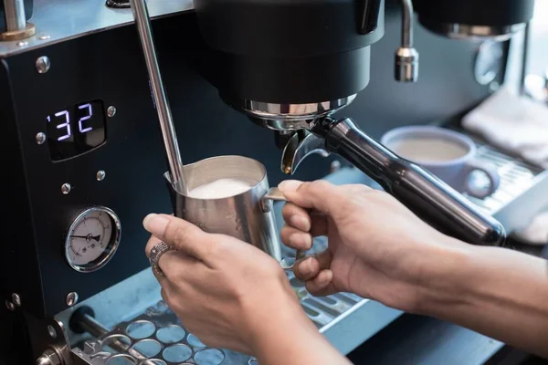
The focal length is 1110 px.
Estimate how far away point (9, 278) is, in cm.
86.1
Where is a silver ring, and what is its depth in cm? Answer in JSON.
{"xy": [158, 255], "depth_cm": 81.2}
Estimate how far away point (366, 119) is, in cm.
105.1
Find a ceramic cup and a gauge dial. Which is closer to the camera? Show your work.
Ceramic cup: at (445, 157), depth ~ 109.1 cm
Gauge dial: at (92, 239), depth ~ 85.5 cm
Compare the depths: 85.5 < 109.1
Closer to the camera: gauge dial
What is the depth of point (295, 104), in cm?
82.3
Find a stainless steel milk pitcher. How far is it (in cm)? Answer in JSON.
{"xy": [235, 208], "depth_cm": 78.3}
